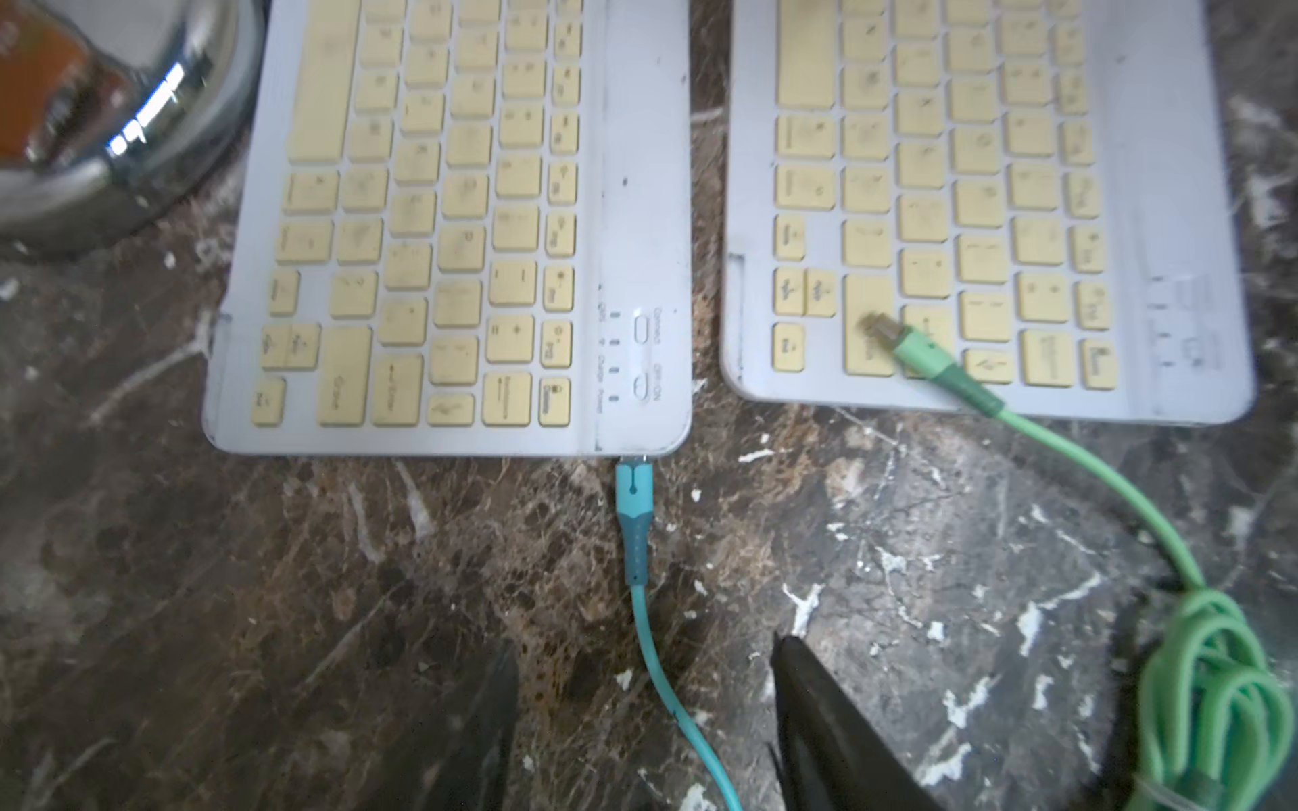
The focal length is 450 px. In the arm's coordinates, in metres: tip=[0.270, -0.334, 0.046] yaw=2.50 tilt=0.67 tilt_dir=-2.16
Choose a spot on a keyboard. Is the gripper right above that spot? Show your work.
Keyboard: at (457, 302)
Spot straight below the gripper: (648, 625)
Gap right in the picture ≈ -0.058 m
Gap up in the picture ≈ 0.088 m
Picture right, in the arm's axes = (cos(yaw), sin(yaw)) = (cos(2.50), sin(2.50)) = (-0.801, 0.598)
Picture up, in the arm's axes = (-sin(yaw), cos(yaw)) = (-0.598, -0.801)
Move = gap right * picture right + gap up * picture up = -0.058 * (-0.801, 0.598) + 0.088 * (-0.598, -0.801) = (-0.006, -0.105) m
New position = tip + move = (0.270, -0.334) + (-0.006, -0.105) = (0.264, -0.439) m
Length of the move = sqrt((-0.006)^2 + (-0.105)^2) = 0.105 m
Lined up (within 0.02 m)? 0.105 >= 0.02, so no
